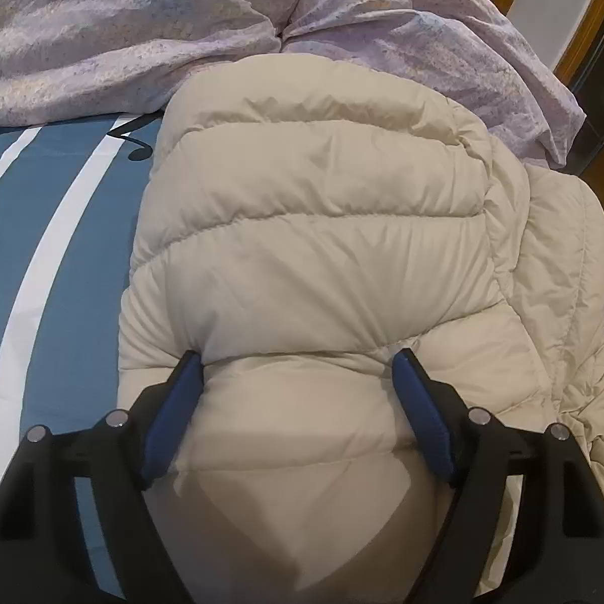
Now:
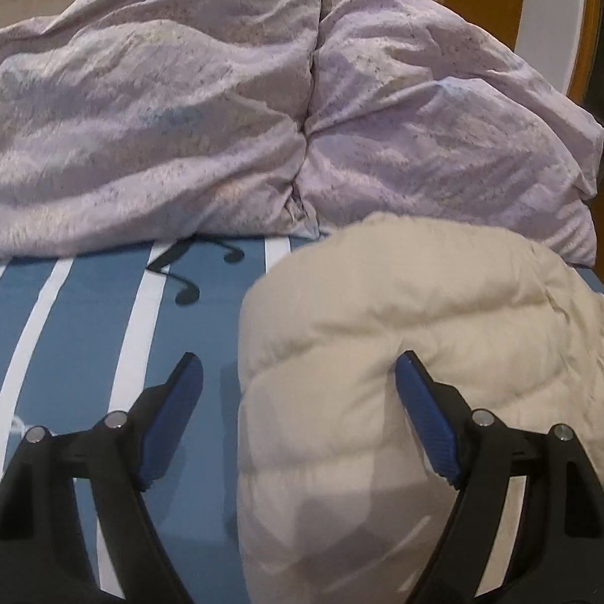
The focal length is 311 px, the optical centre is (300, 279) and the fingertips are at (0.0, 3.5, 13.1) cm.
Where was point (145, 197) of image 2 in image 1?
[122, 69]
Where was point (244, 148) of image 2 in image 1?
[222, 38]
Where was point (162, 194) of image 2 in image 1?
[138, 67]
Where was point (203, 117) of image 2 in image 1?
[191, 6]
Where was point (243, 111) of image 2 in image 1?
[228, 6]
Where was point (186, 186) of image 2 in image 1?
[161, 61]
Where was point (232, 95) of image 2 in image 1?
out of view
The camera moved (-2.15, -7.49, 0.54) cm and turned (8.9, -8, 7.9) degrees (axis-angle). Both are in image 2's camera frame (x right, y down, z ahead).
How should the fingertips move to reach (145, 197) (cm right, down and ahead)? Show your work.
Same point in image 1: (122, 69)
Lens distortion: too large to triangulate
Depth by eye ~ 28.8 cm
Right of the camera ~ -16.2 cm
Down from the camera ~ -8.5 cm
Offset = (right, down, depth) - fingertips = (-16.2, -8.5, 28.8) - (0.0, 3.5, 13.1) = (-16.2, -12.0, 15.7) cm
Between the fingers? no
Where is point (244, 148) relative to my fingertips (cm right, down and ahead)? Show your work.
Same point in image 1: (222, 38)
Lens distortion: too large to triangulate
Depth by eye ~ 30.5 cm
Right of the camera ~ -5.9 cm
Down from the camera ~ -13.8 cm
Offset = (right, down, depth) - fingertips = (-5.9, -13.8, 30.5) - (0.0, 3.5, 13.1) = (-5.9, -17.3, 17.4) cm
Between the fingers? no
